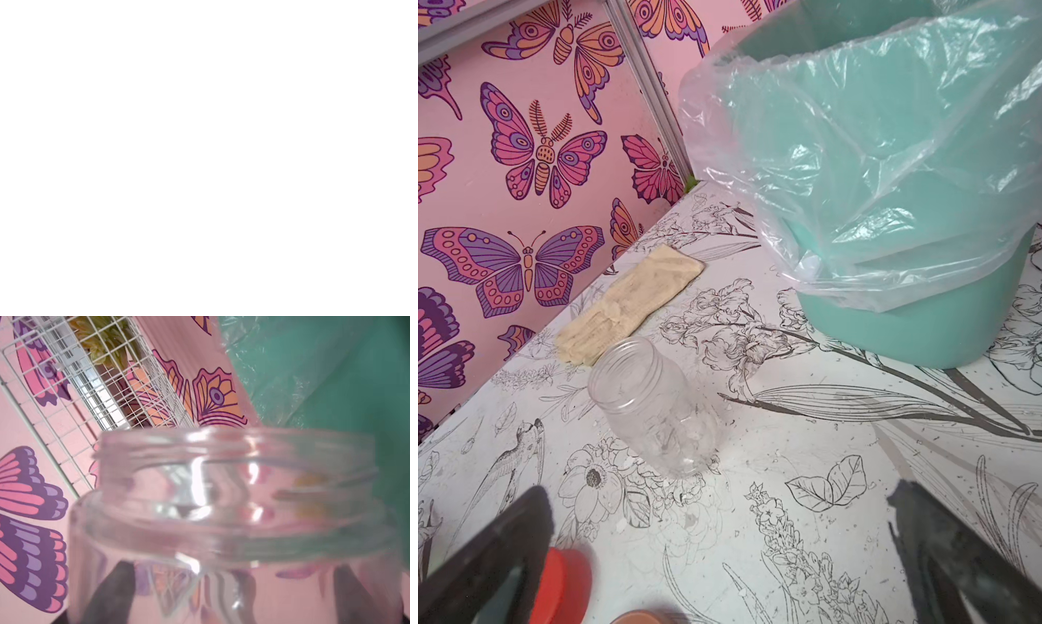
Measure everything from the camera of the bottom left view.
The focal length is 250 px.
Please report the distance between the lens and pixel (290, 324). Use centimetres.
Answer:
19.8
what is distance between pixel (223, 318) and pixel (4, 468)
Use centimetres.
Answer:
34.3
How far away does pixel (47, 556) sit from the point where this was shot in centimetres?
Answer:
37.3
